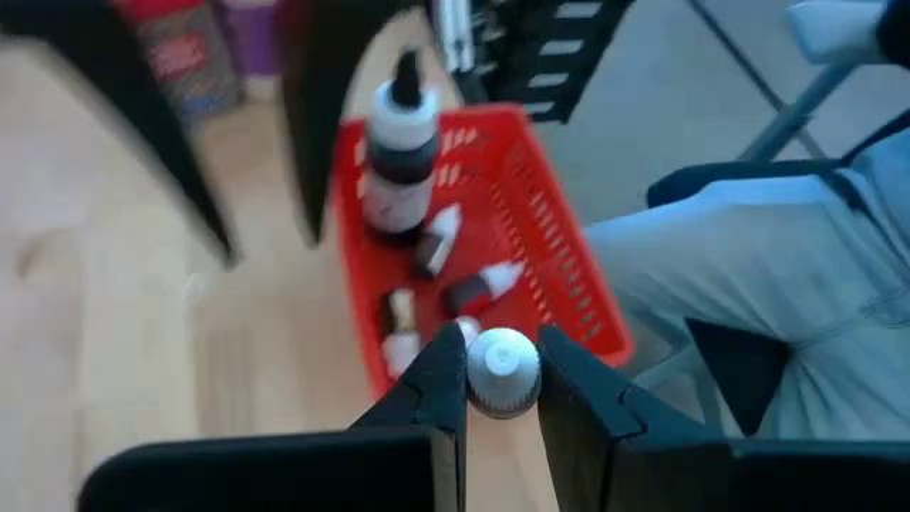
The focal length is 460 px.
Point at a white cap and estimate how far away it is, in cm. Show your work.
Position in the image: (504, 360)
Edges: (503, 329), (503, 417)
Size in pixels = 417 - 329 = 88 px
True size ~ 1.6 cm
Distance = focal length * true size / size in pixels = 460 * 1.6 / 88 = 8.4 cm
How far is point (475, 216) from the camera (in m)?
0.283
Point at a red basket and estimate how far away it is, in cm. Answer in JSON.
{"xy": [491, 172], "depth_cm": 28.2}
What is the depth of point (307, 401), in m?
0.218
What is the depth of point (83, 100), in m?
0.281
